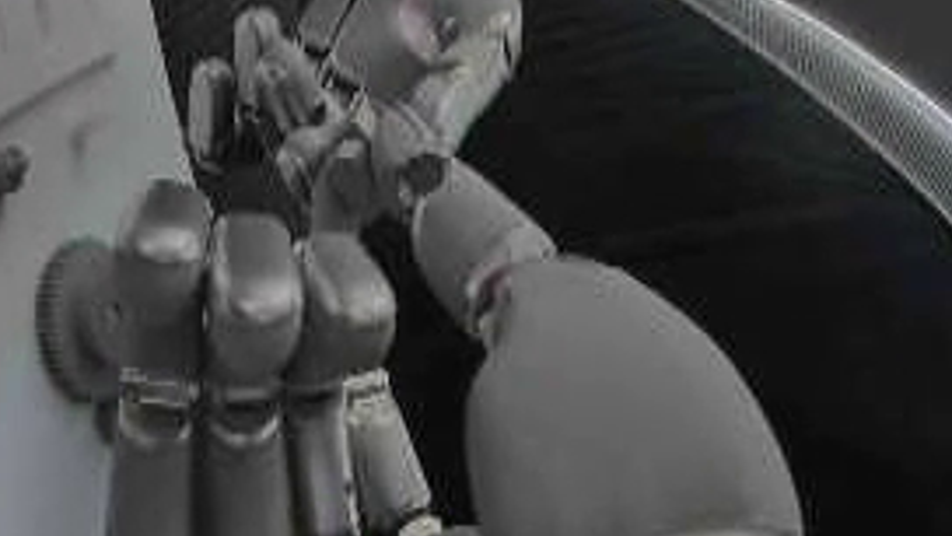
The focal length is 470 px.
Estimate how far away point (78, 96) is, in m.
0.183
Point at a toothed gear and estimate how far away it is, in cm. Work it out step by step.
Location: (78, 324)
Edge pixels: (78, 239), (78, 401)
Size in the image = 401 - 239 = 162 px
Actual size ≈ 5.6 cm
Distance = focal length * actual size / size in the image = 470 * 5.6 / 162 = 16.2 cm
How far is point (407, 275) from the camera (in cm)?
112.0
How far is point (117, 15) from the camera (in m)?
0.212
